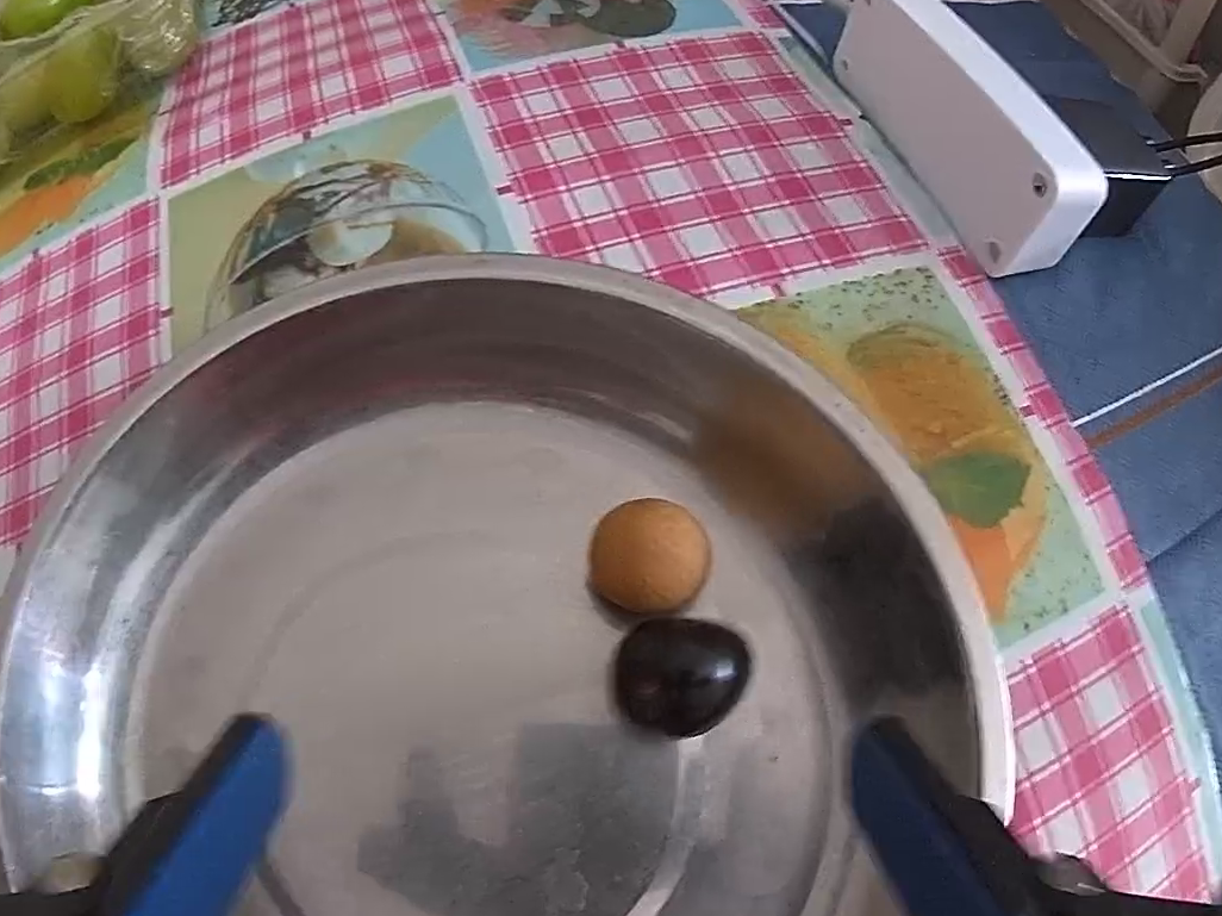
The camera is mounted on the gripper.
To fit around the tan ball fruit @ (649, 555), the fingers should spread 2.7 centimeters.
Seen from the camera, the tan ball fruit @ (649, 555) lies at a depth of 15.6 centimeters.
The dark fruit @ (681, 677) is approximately 3.0 centimeters in width.
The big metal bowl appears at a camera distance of 16.1 centimeters.
